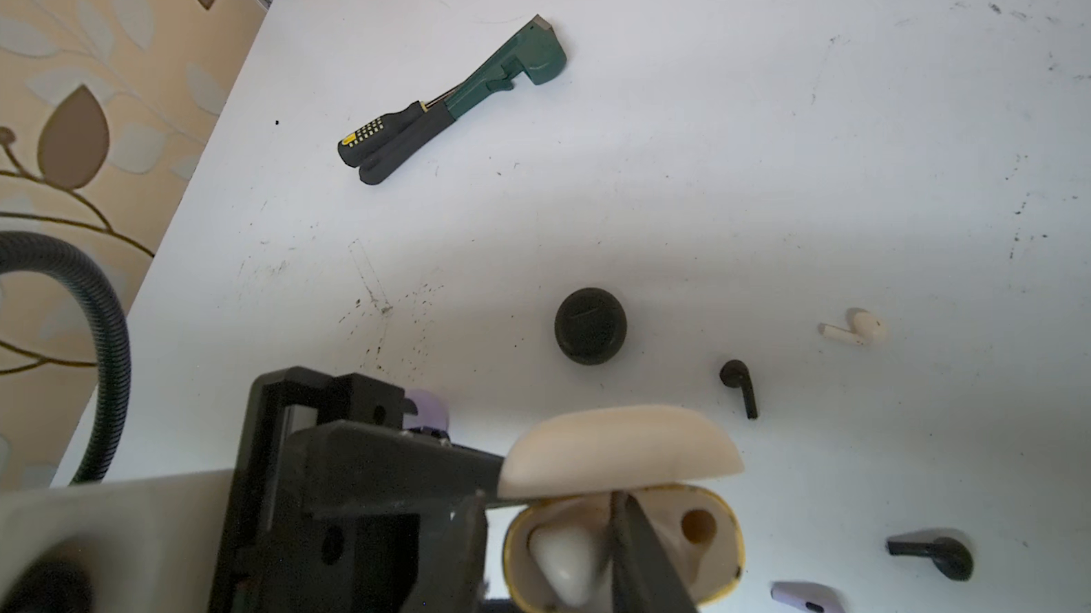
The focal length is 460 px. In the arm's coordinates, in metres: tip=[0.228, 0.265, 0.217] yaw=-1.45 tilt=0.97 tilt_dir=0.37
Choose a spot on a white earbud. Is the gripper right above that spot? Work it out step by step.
White earbud: pixel (566, 561)
Where the gripper would land: (551, 520)
Gap right in the picture ≈ 0.003 m
Gap up in the picture ≈ -0.007 m
Picture right, in the arm's axes = (cos(yaw), sin(yaw)) = (cos(-1.45), sin(-1.45)) = (0.121, -0.993)
Picture up, in the arm's axes = (-sin(yaw), cos(yaw)) = (0.993, 0.121)
Move = gap right × picture right + gap up × picture up = 0.003 × (0.121, -0.993) + (-0.007) × (0.993, 0.121) = (-0.007, -0.004) m
New position = tip + move = (0.228, 0.265) + (-0.007, -0.004) = (0.221, 0.261) m
Distance to move = √((-0.007)² + (-0.004)²) = 0.008 m
Lined up (within 0.02 m)? 0.008 < 0.02, so yes
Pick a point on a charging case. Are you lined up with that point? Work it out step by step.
Charging case: pixel (620, 443)
Where the gripper would land: (551, 520)
Gap right in the picture ≈ 0.017 m
Gap up in the picture ≈ 0.013 m
Picture right, in the arm's axes = (cos(yaw), sin(yaw)) = (cos(-1.45), sin(-1.45)) = (0.121, -0.993)
Picture up, in the arm's axes = (-sin(yaw), cos(yaw)) = (0.993, 0.121)
Move = gap right × picture right + gap up × picture up = 0.017 × (0.121, -0.993) + 0.013 × (0.993, 0.121) = (0.015, -0.015) m
New position = tip + move = (0.228, 0.265) + (0.015, -0.015) = (0.243, 0.250) m
Distance to move = √(0.015² + (-0.015)²) = 0.021 m
Lined up (within 0.02 m)? 0.021 ≥ 0.02, so no
